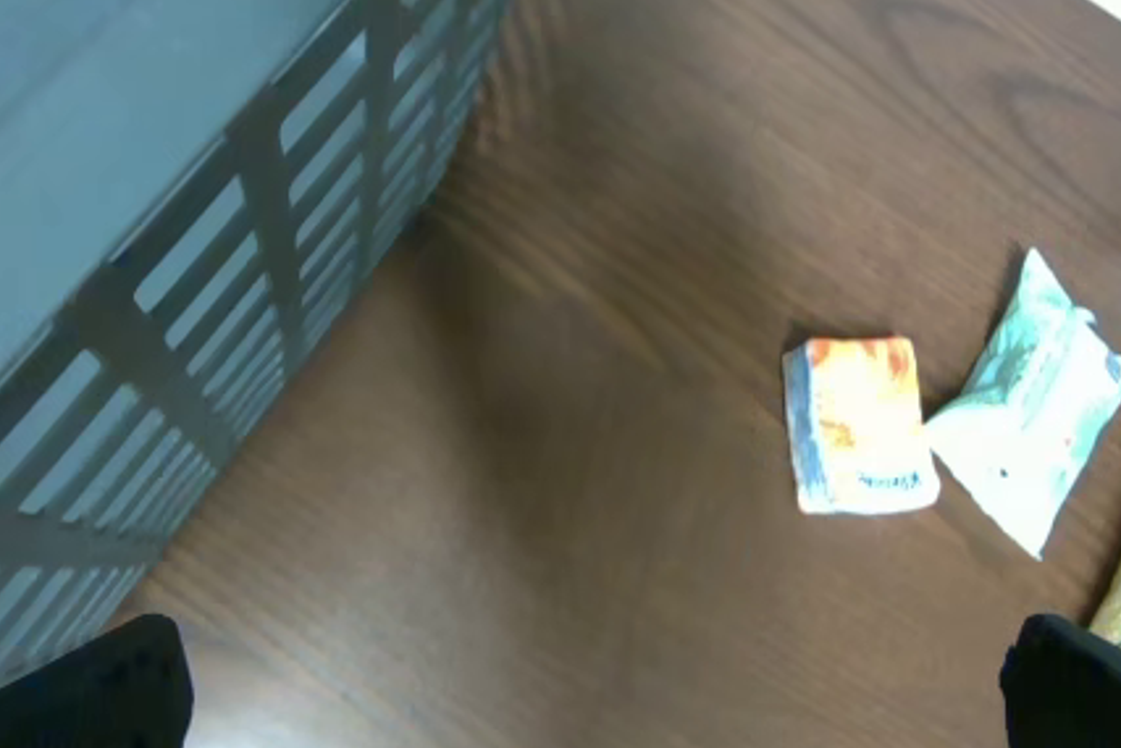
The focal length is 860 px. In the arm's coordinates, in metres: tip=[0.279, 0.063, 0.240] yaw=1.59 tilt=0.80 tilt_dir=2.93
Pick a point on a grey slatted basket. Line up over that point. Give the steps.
Grey slatted basket: pixel (48, 444)
Going straight down, the gripper lands at: (430, 649)
Offset right in the image ≈ -0.078 m
Offset up in the image ≈ 0.033 m
Image right, in the arm's axes = (cos(yaw), sin(yaw)) = (cos(1.59), sin(1.59)) = (-0.019, 1.000)
Image up, in the arm's axes = (-sin(yaw), cos(yaw)) = (-1.000, -0.019)
Move = offset right * image right + offset up * image up = -0.078 * (-0.019, 1.000) + 0.033 * (-1.000, -0.019) = (-0.032, -0.079) m
New position = tip + move = (0.279, 0.063) + (-0.032, -0.079) = (0.247, -0.016) m
Distance to move = sqrt((-0.032)^2 + (-0.079)^2) = 0.085 m
Lined up before the move (within 0.02 m)? 0.085 >= 0.02, so no
